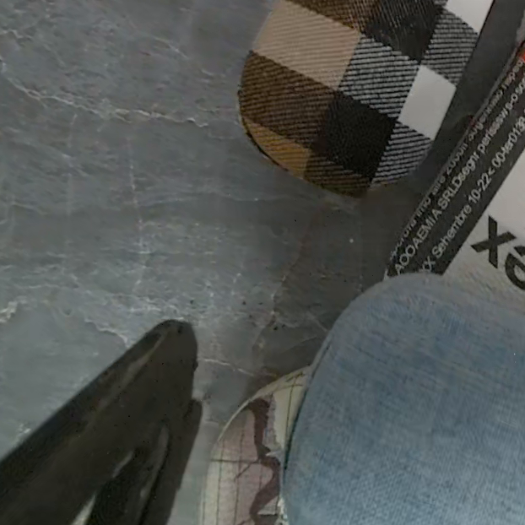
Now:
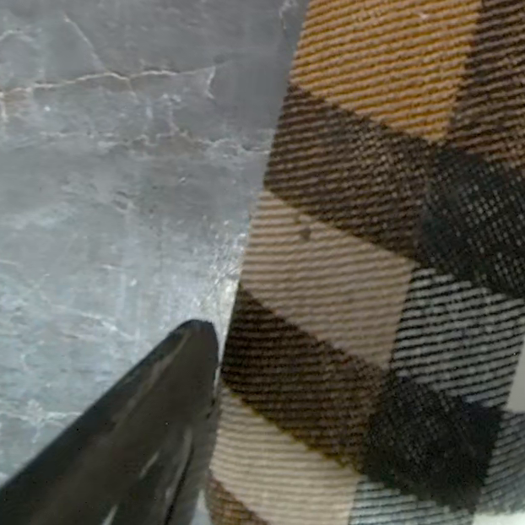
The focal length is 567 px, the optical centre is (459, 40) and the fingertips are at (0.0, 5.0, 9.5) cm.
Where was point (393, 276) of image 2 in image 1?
out of view
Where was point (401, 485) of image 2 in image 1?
[384, 40]
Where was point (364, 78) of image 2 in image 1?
out of view
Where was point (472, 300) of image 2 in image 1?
out of view
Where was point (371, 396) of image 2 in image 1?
out of view
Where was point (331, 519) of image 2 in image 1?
[339, 61]
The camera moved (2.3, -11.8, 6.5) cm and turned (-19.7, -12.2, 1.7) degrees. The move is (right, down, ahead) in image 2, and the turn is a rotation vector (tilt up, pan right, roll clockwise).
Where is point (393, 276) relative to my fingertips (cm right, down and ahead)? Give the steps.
Match in image 1: out of view, so can't triangulate
Depth by eye ~ 8.3 cm
Right of the camera ~ -1.0 cm
Down from the camera ~ 3.3 cm
From the fingertips = (right, down, depth) - fingertips = (-1.0, 3.3, 8.3) - (0.0, 5.0, 9.5) = (-1.0, -1.7, -1.2) cm
Is that point where the fingertips would close? no
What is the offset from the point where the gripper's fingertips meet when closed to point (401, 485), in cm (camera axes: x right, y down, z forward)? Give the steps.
Match in image 1: (384, 40)
Lens distortion: small
Without the rotation = (384, 40) rotated by (19.7, 12.2, -1.7) degrees = (503, -163)
Shift in y = -163 - 485 = -648 px
Pixels from centre = -163 - 40 = -203 px
Depth = (focal length * move down - pixels from centre * move ahead) / shift = (567 * (-11.8) - (-203) * 6.5) / (-648) = (-6690.6 - (-1319.5)) / (-648) = -5371.1 / (-648) = 8.3 cm
Right of the camera ~ -0.9 cm
Down from the camera ~ 6.1 cm
From the fingertips = (right, down, depth) - fingertips = (-0.9, 6.1, 8.3) - (0.0, 5.0, 9.5) = (-0.9, 1.1, -1.2) cm
Is that point where the fingertips would close? yes
